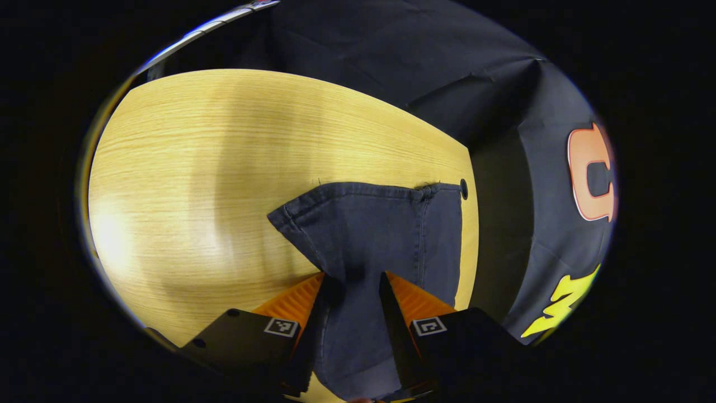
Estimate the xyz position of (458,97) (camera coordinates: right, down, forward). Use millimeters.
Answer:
(342, -412, 427)

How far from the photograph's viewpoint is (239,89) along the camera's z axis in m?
0.105

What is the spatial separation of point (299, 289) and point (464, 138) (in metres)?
0.662

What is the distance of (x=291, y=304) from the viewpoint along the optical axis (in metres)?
0.085

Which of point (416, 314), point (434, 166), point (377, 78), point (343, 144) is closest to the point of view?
point (416, 314)

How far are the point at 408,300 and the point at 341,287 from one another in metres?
0.080

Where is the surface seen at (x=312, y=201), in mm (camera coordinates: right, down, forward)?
(-38, -3, 148)

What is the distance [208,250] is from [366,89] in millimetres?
648

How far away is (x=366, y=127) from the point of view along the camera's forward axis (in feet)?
0.664

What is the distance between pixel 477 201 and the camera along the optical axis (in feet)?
1.627

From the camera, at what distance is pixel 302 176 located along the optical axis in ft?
0.486

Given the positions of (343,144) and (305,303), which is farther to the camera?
(343,144)

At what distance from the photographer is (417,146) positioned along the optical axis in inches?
10.74

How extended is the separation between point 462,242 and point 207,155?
48.4cm

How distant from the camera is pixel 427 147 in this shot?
0.973ft

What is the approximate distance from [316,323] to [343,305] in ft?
0.276

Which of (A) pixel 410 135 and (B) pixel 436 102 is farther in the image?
(B) pixel 436 102

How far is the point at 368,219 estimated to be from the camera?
184 millimetres

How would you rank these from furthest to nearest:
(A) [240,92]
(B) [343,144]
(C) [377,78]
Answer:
1. (C) [377,78]
2. (B) [343,144]
3. (A) [240,92]

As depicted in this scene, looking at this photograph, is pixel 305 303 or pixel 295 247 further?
pixel 295 247

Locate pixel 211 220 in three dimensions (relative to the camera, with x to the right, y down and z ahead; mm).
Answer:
(-106, 13, 98)

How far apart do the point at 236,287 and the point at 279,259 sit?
0.048 metres

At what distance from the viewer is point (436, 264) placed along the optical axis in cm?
26.2
